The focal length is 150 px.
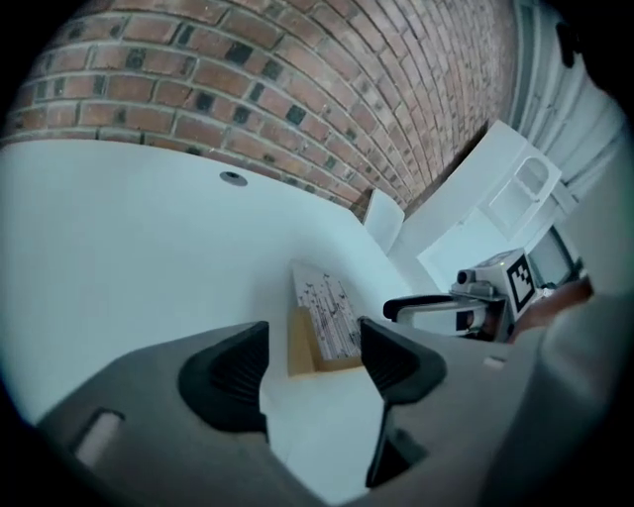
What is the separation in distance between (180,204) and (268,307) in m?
0.180

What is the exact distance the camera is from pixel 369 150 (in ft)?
1.469

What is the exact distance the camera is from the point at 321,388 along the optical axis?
118 millimetres

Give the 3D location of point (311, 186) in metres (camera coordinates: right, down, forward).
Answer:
(-0.016, -0.221, 0.485)

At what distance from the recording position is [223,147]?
0.270m

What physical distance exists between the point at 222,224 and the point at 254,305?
0.119 meters

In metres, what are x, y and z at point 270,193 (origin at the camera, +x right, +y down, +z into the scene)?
(-0.101, -0.130, 0.316)

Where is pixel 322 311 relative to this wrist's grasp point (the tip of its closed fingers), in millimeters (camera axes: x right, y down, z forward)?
(-1, 13, 48)

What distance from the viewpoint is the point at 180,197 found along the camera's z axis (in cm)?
16.2

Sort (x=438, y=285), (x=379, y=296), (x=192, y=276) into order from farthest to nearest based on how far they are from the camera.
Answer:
(x=438, y=285) > (x=379, y=296) > (x=192, y=276)

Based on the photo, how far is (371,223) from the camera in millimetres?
663

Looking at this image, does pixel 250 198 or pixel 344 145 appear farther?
pixel 344 145

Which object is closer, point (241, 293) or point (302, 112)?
point (241, 293)

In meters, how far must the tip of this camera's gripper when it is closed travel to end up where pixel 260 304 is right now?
0.075

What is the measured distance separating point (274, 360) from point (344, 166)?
545mm

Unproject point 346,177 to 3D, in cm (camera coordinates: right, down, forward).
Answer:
(11.1, -27.2, 51.4)

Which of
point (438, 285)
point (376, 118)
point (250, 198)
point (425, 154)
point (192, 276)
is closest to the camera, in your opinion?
point (192, 276)

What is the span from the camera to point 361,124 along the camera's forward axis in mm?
357

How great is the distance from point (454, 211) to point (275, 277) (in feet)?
3.535

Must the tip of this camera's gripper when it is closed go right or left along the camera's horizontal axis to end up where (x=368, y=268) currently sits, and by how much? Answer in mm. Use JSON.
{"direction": "right", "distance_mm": 119}

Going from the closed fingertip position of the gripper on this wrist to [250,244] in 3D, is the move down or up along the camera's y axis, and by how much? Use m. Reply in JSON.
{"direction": "up", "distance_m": 0.063}

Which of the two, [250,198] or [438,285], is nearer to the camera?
[250,198]

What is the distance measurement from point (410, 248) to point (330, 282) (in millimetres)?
922

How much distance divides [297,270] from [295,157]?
339 millimetres

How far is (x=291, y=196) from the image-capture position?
0.370m

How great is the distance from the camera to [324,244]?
307 millimetres

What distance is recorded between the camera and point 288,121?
0.946ft
